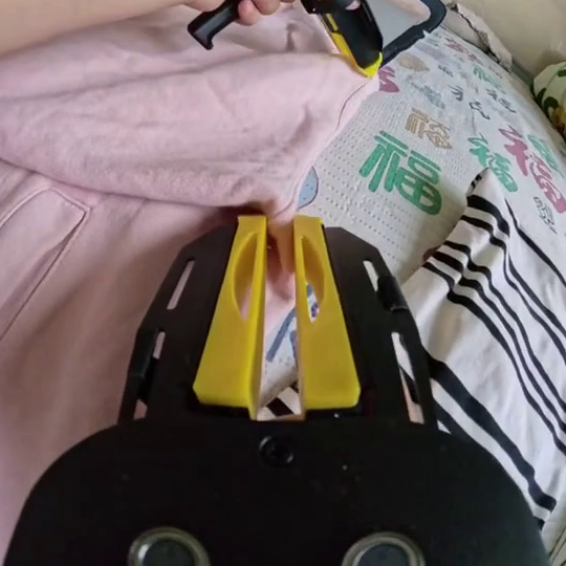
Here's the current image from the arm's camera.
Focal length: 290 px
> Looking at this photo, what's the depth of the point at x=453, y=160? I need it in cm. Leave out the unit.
34.8
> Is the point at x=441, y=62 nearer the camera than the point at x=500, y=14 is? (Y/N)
Y
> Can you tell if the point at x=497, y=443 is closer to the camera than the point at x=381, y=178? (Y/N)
Y
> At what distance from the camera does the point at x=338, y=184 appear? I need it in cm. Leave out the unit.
26.4
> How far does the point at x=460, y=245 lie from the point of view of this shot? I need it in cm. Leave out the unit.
24.3
